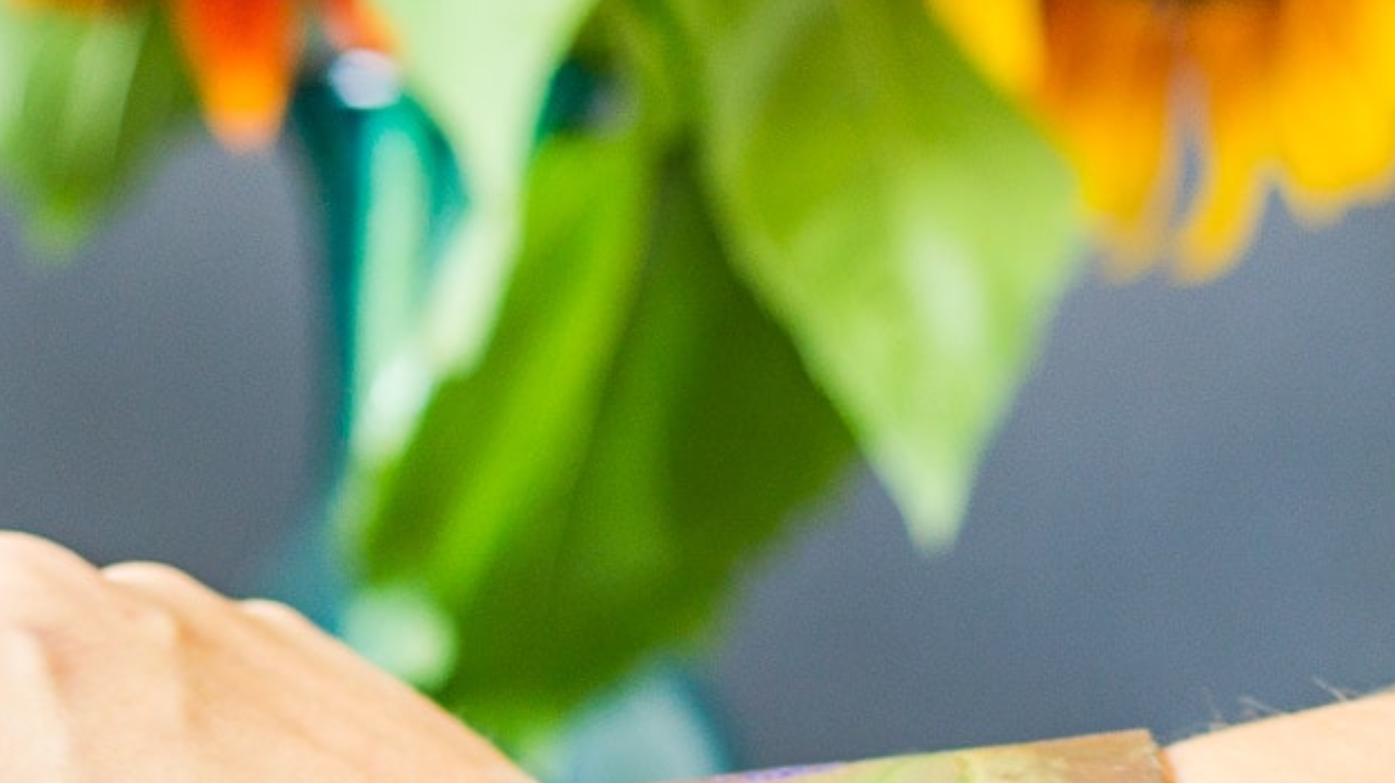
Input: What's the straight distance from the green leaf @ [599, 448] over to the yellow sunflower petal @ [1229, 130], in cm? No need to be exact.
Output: 11
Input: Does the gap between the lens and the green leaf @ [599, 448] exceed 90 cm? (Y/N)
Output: N
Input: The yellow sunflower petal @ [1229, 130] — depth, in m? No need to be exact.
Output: 0.53
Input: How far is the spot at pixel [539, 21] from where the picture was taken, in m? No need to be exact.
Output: 0.49
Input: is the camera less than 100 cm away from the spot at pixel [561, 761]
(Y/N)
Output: Y
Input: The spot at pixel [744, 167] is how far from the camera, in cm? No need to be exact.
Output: 51
